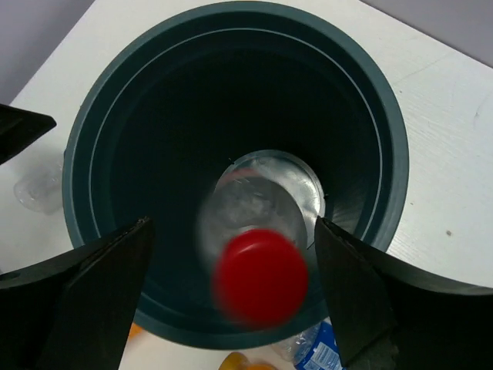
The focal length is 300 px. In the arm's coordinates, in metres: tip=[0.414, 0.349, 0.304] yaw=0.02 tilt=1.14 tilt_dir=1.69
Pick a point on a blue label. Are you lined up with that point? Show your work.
Blue label: at (322, 358)
Where the gripper would land, going straight down: (283, 249)
Offset right in the image ≈ 0.046 m
Offset up in the image ≈ -0.119 m
Image right, in the arm's axes = (cos(yaw), sin(yaw)) = (cos(0.02), sin(0.02)) = (1.000, 0.020)
Image up, in the arm's axes = (-sin(yaw), cos(yaw)) = (-0.020, 1.000)
Move = offset right * image right + offset up * image up = 0.046 * (1.000, 0.020) + (-0.119) * (-0.020, 1.000) = (0.048, -0.118) m
New position = tip + move = (0.414, 0.349) + (0.048, -0.118) = (0.462, 0.231) m
Distance to move = sqrt(0.048^2 + (-0.118)^2) = 0.127 m
Lined up (within 0.02 m)? 0.127 >= 0.02, so no
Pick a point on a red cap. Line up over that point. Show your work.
Red cap: at (260, 277)
Where the gripper would land, going straight down: (283, 249)
Offset right in the image ≈ 0.014 m, after correcting for the viewing angle (in raw pixels, the point is left of the landing spot)
Offset up in the image ≈ -0.025 m
Image right, in the arm's axes = (cos(yaw), sin(yaw)) = (cos(0.02), sin(0.02)) = (1.000, 0.020)
Image up, in the arm's axes = (-sin(yaw), cos(yaw)) = (-0.020, 1.000)
Move = offset right * image right + offset up * image up = 0.014 * (1.000, 0.020) + (-0.025) * (-0.020, 1.000) = (0.015, -0.025) m
New position = tip + move = (0.414, 0.349) + (0.015, -0.025) = (0.429, 0.324) m
Distance to move = sqrt(0.015^2 + (-0.025)^2) = 0.029 m
Lined up before moving (within 0.02 m)? 0.029 >= 0.02, so no
